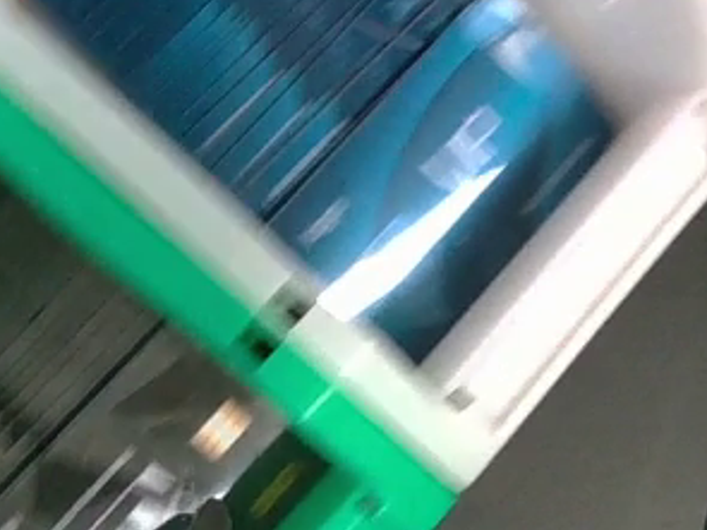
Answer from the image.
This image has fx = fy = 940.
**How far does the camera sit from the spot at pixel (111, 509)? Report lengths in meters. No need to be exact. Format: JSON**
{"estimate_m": 0.23}

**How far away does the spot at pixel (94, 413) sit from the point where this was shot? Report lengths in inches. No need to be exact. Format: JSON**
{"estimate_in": 9}

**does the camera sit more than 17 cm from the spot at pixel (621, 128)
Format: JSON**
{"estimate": true}

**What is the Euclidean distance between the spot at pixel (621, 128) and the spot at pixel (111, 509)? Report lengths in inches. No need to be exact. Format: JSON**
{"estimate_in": 6}

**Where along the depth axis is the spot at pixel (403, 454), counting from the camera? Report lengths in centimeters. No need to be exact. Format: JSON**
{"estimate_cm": 20}

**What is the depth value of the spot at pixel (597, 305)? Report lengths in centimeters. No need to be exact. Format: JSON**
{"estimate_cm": 22}

